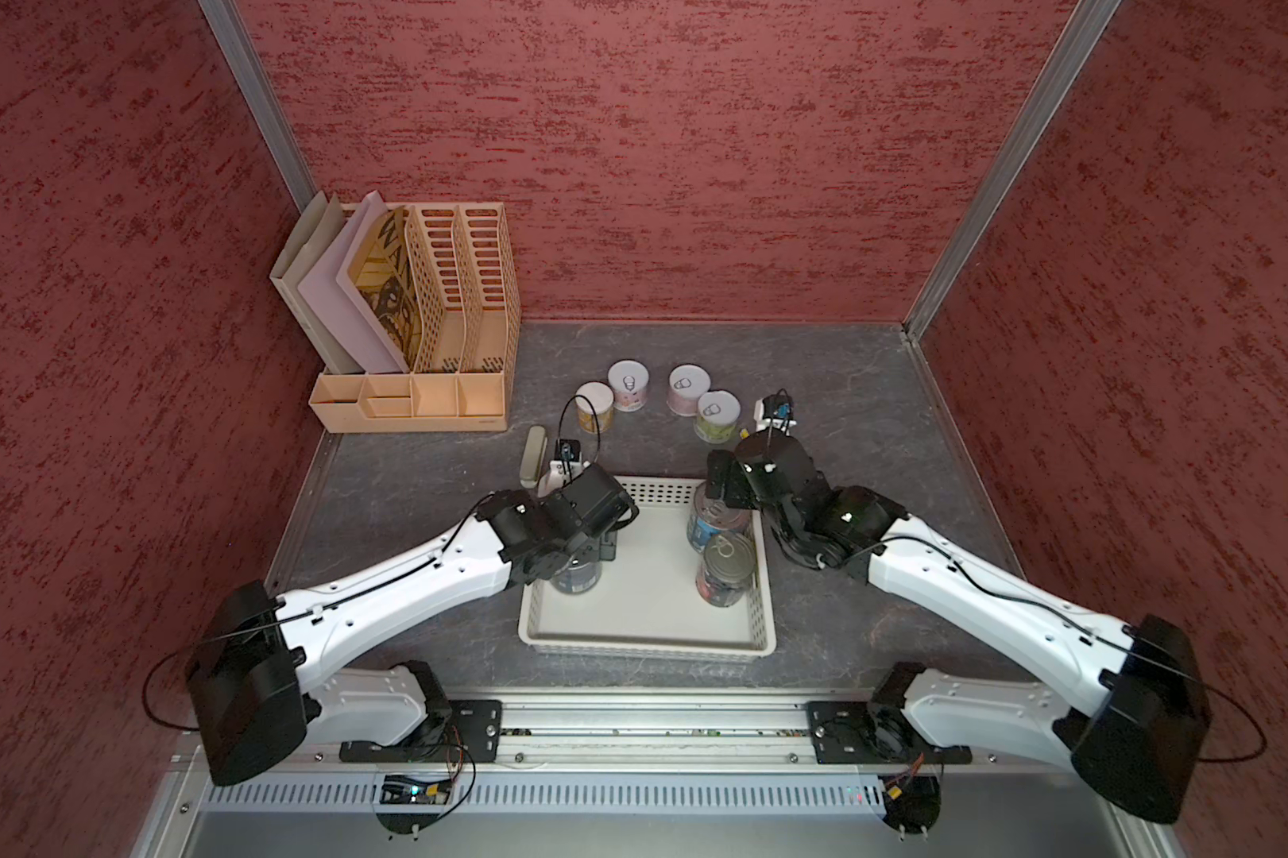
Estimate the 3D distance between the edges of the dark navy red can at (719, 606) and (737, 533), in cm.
11.1
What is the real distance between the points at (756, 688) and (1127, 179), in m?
0.843
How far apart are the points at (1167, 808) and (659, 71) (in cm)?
94.6
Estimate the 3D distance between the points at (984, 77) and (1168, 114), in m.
0.247
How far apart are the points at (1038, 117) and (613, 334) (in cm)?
80.4
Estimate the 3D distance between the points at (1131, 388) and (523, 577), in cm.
80.6
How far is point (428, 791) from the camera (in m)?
0.718
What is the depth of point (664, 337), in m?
1.218
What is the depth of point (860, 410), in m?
1.100
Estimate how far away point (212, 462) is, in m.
0.807
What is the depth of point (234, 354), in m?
0.843
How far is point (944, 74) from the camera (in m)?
0.870
